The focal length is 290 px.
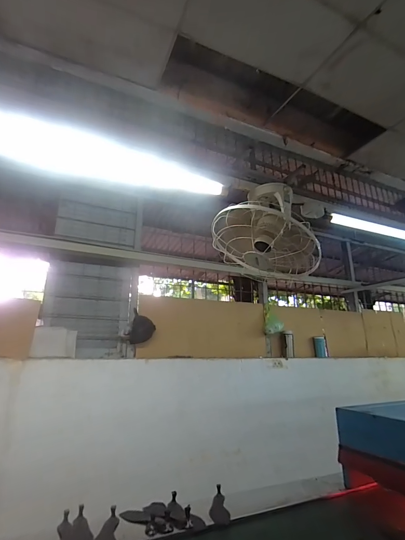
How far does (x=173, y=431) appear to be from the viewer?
6.746ft

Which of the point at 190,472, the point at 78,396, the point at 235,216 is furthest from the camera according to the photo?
the point at 190,472

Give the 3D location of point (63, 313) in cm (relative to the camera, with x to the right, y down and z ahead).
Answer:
(-92.8, 28.9, 196.2)

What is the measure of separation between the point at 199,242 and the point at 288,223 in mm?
1312

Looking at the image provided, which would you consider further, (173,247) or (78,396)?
(173,247)

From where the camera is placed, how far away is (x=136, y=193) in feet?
7.536

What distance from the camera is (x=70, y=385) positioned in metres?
1.774

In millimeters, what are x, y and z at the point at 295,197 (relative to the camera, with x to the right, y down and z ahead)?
(428, -335, 1343)

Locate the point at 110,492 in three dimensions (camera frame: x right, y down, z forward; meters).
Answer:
(-0.559, 1.359, 1.798)

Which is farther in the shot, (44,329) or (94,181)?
(94,181)

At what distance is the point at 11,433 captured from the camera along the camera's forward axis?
157.6 cm

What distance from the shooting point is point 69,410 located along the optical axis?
1.762 metres

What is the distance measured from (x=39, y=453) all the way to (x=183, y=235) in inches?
66.06

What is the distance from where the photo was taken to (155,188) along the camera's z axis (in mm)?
2304

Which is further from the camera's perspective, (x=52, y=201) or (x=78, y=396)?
(x=52, y=201)

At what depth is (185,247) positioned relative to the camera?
7.932 ft

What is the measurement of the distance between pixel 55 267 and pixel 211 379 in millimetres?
1403

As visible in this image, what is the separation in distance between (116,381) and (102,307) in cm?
51.2

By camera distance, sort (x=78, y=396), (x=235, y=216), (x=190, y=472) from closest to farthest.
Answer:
(x=235, y=216)
(x=78, y=396)
(x=190, y=472)

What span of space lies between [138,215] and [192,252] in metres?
0.522

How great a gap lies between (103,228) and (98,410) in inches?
50.09

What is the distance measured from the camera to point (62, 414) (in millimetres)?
1732

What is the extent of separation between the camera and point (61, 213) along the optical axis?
2.124 meters
